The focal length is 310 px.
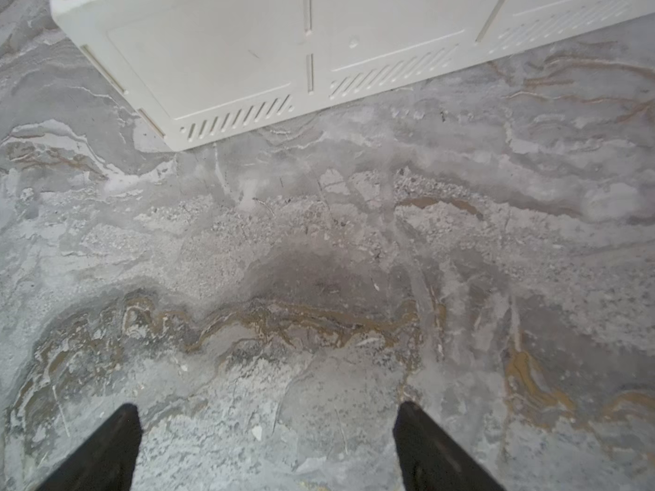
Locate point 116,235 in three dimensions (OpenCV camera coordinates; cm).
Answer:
(-12.3, -0.5, 16.4)

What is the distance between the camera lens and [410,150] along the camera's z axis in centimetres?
17.6

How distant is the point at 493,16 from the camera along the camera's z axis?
0.480ft

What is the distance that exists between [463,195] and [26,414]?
0.26 m

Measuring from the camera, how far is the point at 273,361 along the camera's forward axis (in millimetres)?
154

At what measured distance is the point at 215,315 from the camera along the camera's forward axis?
0.16 m

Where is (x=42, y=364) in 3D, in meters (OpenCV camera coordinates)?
(-0.159, 0.063, 0.149)

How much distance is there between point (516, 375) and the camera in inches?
6.14

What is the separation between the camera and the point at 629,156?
17.6cm

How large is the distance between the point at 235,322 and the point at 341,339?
5.4 centimetres

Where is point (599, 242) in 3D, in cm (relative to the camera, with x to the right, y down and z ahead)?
(12.1, -0.1, 16.8)

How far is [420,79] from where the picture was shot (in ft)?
0.57

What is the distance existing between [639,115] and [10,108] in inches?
14.32

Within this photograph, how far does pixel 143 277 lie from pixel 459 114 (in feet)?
0.62

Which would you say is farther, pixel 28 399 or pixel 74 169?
pixel 74 169

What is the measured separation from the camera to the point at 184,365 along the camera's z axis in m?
0.15

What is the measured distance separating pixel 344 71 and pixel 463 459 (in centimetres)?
14.3

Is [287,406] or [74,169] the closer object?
[287,406]

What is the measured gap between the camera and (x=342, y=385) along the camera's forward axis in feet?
0.50

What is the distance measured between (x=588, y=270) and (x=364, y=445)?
0.12m
